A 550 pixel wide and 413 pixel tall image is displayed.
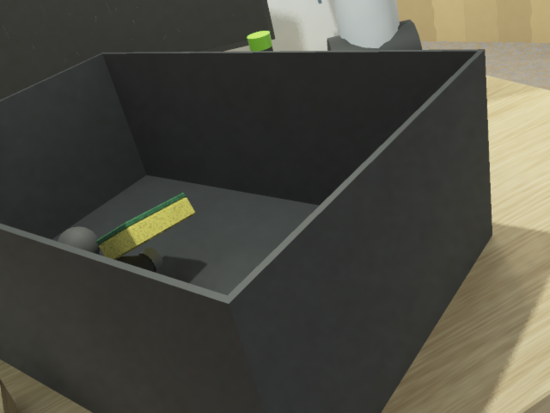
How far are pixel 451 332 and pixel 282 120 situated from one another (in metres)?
0.351

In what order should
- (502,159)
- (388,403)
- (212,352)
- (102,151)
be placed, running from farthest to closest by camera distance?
(102,151), (502,159), (388,403), (212,352)

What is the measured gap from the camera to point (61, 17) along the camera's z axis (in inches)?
40.20

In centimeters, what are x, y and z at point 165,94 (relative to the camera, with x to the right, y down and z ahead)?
(-16.4, -16.8, 89.4)

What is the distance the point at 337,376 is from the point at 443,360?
0.153m

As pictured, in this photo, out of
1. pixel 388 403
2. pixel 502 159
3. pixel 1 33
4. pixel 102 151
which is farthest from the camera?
pixel 1 33

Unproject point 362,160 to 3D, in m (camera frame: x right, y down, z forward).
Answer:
(0.108, -0.057, 0.738)

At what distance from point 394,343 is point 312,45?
1040mm

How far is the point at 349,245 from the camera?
425 mm

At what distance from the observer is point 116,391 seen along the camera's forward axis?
20.16 inches

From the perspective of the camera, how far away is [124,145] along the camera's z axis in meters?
0.991

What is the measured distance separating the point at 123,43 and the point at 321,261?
2.573 ft

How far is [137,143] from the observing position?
1003 millimetres

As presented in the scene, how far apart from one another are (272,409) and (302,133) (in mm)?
456

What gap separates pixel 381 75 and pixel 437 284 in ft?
0.780

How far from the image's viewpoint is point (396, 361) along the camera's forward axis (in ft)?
1.716

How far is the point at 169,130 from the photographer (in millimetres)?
934

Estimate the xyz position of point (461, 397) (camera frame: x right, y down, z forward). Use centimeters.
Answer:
(15.8, 16.2, 50.8)

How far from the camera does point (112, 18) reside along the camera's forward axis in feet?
3.370

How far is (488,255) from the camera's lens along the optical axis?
661 millimetres

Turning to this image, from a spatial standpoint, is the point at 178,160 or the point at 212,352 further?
the point at 178,160
